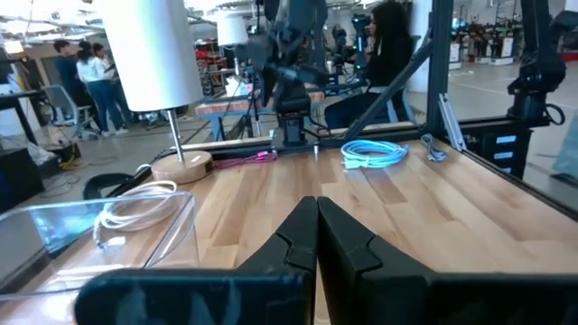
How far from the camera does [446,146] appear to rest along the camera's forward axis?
2.303 feet

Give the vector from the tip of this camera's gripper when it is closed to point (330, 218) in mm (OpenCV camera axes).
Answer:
(1, -3, -23)

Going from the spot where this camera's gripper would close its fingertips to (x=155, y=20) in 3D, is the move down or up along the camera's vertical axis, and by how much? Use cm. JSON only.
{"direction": "up", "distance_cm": 28.6}

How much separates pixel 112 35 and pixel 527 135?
3.290ft

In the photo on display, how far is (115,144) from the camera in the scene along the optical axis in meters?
4.390

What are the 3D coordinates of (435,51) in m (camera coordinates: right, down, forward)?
(0.346, -0.272, 0.694)

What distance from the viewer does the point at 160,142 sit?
14.015 ft

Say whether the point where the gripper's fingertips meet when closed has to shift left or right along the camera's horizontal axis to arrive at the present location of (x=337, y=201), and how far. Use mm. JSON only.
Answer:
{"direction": "right", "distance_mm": 69}

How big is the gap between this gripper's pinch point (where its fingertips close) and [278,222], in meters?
0.361

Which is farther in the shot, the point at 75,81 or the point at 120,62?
the point at 75,81

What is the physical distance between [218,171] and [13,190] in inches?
137.10

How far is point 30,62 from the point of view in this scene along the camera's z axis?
3.836m

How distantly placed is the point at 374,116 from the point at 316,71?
11.67 inches

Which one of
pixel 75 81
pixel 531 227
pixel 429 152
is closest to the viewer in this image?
pixel 531 227

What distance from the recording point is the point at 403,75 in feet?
2.364

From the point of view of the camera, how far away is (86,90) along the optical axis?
434.5 centimetres

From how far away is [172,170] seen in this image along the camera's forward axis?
0.648 meters

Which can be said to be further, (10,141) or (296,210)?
(10,141)

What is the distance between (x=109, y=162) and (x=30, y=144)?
2.896 feet

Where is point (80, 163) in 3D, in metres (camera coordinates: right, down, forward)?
(-2.750, -0.022, 3.786)

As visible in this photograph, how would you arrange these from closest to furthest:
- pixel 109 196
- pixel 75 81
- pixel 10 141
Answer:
pixel 109 196 < pixel 10 141 < pixel 75 81

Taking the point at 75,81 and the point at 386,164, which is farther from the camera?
the point at 75,81

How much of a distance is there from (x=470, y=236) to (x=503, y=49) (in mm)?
4987

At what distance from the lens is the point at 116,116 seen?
182.74 inches

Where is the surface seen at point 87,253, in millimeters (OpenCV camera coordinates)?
(-308, 132, 437)

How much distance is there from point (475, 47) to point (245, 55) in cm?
482.5

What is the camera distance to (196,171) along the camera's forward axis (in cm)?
65.8
